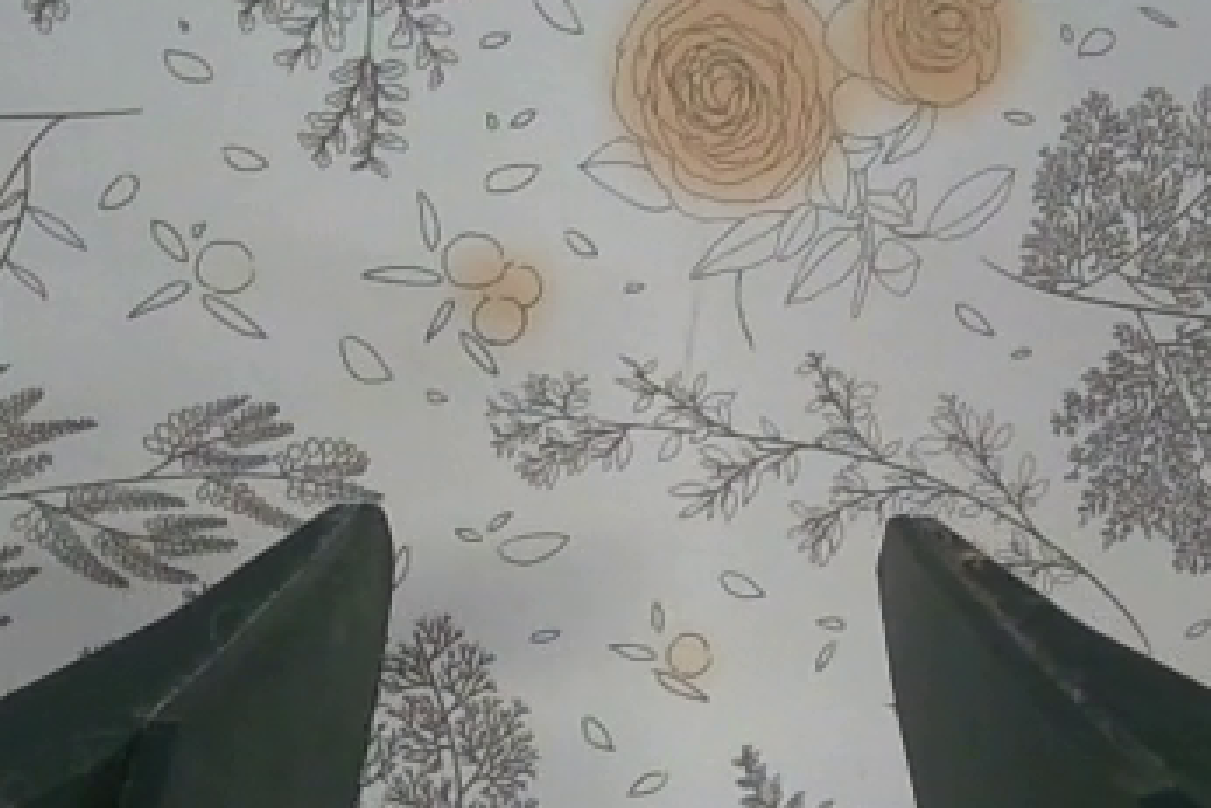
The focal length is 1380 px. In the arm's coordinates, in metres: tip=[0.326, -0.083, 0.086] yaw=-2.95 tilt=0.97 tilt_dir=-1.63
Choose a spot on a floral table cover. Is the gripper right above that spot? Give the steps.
Floral table cover: pixel (652, 54)
Going straight down, the gripper lands at: (485, 516)
Offset right in the picture ~ 0.025 m
Offset up in the picture ~ 0.073 m
Picture right, in the arm's axes = (cos(yaw), sin(yaw)) = (cos(-2.95), sin(-2.95)) = (-0.982, -0.190)
Picture up, in the arm's axes = (-sin(yaw), cos(yaw)) = (0.190, -0.982)
Move = offset right * picture right + offset up * picture up = 0.025 * (-0.982, -0.190) + 0.073 * (0.190, -0.982) = (-0.011, -0.076) m
Goal = tip + move = (0.326, -0.083) + (-0.011, -0.076) = (0.315, -0.159) m
Distance to move = sqrt((-0.011)**2 + (-0.076)**2) = 0.077 m
Lined up (within 0.02 m)? 0.077 >= 0.02, so no
